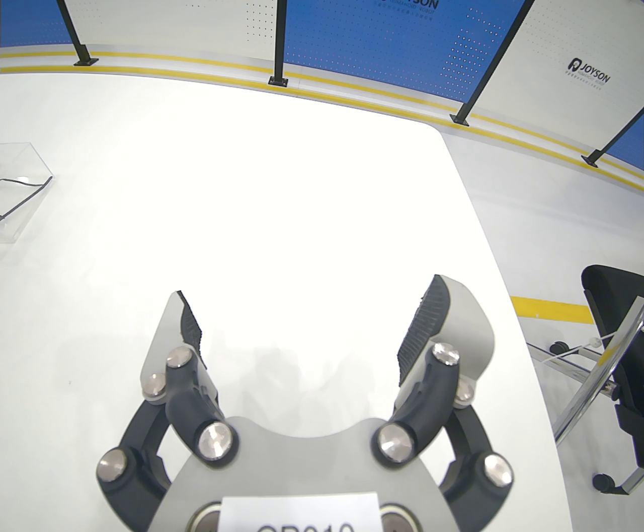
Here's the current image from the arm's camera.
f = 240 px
For this image, determine the depth of the spot at (409, 12). (Unit: mm)
=> 1356 millimetres
From the spot at (199, 374), how far is the spot at (211, 429), in mm?
=> 26 millimetres
Tell me if the spot at (144, 260) is beyond 130 millimetres from the camera. Yes or no?
=> Yes
The spot at (211, 429) vs the spot at (199, 374): is the first one nearer the camera? Yes or no?
=> Yes
distance the spot at (549, 160) and the spot at (348, 254)
(Unit: mm)
=> 2872 millimetres
